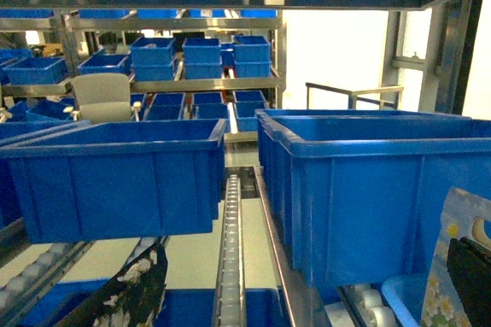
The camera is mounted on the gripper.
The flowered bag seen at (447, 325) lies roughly 0.261m from the fingertips.
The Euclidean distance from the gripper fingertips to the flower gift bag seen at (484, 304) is 0.046m.
